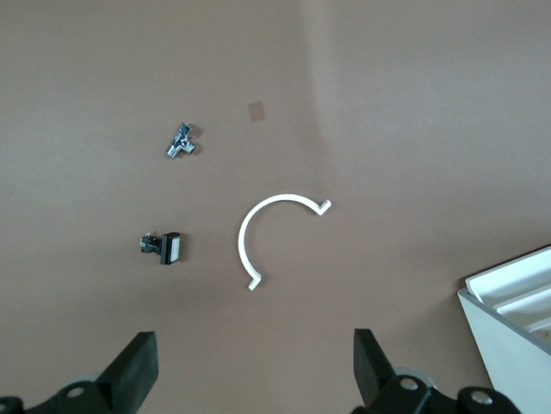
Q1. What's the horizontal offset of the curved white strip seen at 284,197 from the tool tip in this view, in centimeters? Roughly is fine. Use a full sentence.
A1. Measured sideways from the fingers, the position of the curved white strip seen at 284,197 is 2 centimeters right.

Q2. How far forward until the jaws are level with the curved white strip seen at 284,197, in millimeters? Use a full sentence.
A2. The forward offset of the curved white strip seen at 284,197 from the gripper's fingertips along the gripper's axis is 400 millimeters.

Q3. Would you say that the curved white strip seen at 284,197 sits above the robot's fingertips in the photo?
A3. Yes.

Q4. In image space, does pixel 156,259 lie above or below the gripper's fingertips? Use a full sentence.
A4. In the shot, pixel 156,259 is above the gripper's fingertips.

